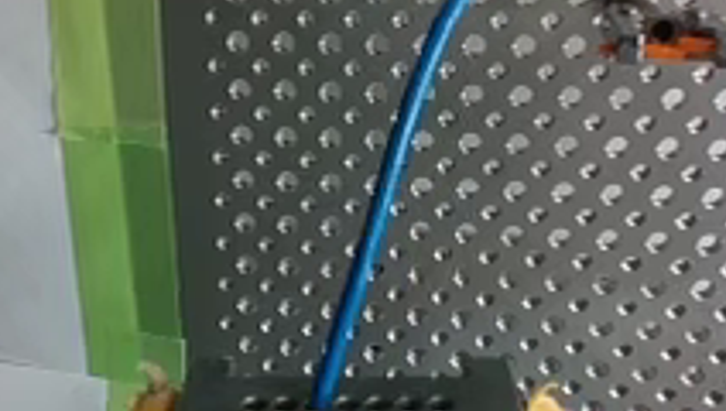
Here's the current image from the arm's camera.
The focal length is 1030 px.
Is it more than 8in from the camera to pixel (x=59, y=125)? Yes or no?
yes

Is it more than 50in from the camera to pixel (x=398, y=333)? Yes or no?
no

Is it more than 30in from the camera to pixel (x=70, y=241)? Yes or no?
no

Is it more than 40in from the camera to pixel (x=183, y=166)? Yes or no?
no

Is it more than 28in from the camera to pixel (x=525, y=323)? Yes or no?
no

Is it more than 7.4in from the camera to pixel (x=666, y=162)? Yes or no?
yes

